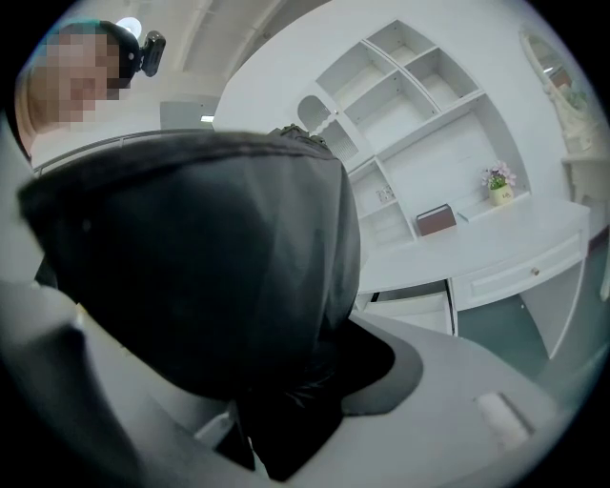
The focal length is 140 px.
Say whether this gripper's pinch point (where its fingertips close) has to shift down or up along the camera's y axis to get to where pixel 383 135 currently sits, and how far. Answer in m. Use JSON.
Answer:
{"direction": "up", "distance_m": 0.706}

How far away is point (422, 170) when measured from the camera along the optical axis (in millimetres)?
646

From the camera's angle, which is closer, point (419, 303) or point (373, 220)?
point (419, 303)

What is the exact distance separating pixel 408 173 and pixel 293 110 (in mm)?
840

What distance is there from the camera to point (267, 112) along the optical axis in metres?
1.14

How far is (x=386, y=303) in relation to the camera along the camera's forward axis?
1.785 ft

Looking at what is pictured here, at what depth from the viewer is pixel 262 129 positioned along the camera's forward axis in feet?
4.08

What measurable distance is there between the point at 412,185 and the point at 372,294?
680mm

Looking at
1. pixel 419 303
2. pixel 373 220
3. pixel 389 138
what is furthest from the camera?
pixel 373 220

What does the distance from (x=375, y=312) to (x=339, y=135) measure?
0.92 metres

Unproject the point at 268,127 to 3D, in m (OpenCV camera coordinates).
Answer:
(-0.355, -1.141, 1.195)

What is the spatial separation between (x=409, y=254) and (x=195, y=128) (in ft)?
11.04

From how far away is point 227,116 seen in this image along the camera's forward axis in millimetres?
1528

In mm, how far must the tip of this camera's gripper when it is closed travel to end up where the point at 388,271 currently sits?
584

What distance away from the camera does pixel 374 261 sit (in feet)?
2.40

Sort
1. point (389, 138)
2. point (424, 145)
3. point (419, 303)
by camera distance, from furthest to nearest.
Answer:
point (389, 138)
point (424, 145)
point (419, 303)

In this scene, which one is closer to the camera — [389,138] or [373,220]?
[389,138]

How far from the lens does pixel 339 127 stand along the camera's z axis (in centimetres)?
65.1

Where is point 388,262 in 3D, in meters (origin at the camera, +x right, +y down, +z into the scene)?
(0.401, 0.099, 0.625)

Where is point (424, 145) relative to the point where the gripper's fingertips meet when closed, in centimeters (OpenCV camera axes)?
(69.4, -60.3, 48.0)

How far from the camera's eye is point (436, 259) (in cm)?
41.6

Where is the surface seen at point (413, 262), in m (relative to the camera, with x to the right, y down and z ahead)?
(0.440, 0.084, 0.498)

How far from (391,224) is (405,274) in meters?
0.53

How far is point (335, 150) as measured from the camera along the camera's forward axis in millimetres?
722

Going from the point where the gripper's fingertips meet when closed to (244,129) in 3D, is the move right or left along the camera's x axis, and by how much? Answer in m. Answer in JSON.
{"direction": "left", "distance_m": 0.708}

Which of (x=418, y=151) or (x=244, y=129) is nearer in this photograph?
(x=418, y=151)

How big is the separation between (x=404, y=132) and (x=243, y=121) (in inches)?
67.95
